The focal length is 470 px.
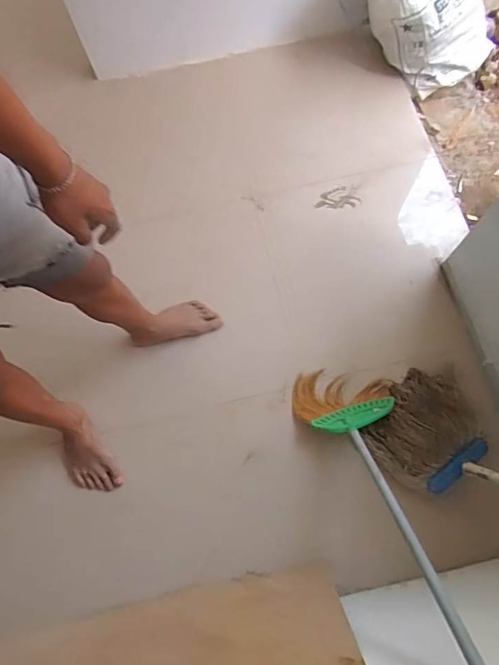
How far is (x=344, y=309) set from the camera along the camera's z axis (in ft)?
4.27

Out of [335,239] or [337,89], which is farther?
[337,89]

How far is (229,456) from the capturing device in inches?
48.62

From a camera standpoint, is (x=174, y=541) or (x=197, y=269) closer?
(x=174, y=541)

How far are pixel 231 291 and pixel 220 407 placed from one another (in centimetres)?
32.2

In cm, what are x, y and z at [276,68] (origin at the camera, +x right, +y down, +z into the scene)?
(9.0, -88.8, 150.7)

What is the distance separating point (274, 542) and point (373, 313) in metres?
0.64

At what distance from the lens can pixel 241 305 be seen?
4.312 feet

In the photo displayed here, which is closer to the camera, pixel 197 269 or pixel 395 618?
pixel 395 618

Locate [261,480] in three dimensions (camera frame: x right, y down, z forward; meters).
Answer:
(0.031, 0.366, 1.205)

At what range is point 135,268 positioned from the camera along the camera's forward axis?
4.323 feet

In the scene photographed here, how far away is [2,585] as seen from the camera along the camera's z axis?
1093 mm

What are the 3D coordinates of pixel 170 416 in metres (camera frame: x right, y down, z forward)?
(-0.210, 0.221, 1.274)

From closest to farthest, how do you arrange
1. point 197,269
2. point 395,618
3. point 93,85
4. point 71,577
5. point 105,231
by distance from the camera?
point 105,231
point 395,618
point 71,577
point 197,269
point 93,85

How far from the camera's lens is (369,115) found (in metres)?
1.48

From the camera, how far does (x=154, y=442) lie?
1.26 metres

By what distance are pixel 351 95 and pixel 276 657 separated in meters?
1.52

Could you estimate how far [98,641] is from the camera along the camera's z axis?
0.97 metres

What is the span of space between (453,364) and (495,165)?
28.25 inches

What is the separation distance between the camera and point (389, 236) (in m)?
1.34

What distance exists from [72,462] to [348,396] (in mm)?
713

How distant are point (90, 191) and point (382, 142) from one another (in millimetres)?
1155

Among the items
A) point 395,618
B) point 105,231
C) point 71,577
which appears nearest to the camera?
point 105,231
